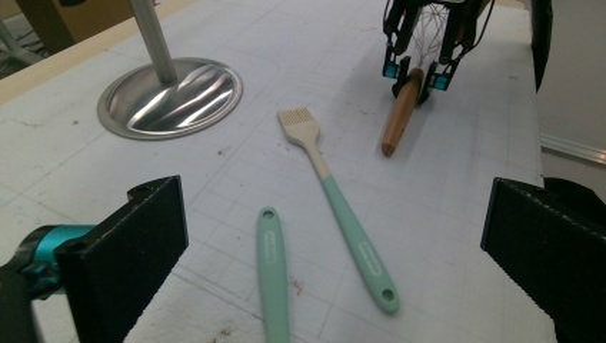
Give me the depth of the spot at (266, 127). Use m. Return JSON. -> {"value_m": 0.296}
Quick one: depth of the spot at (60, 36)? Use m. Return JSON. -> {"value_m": 1.384}
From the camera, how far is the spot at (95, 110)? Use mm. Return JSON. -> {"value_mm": 311}
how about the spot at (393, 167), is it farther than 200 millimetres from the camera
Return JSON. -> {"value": true}
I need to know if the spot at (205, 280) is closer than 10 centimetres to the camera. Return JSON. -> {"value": false}
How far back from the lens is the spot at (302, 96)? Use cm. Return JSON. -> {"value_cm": 33.1}
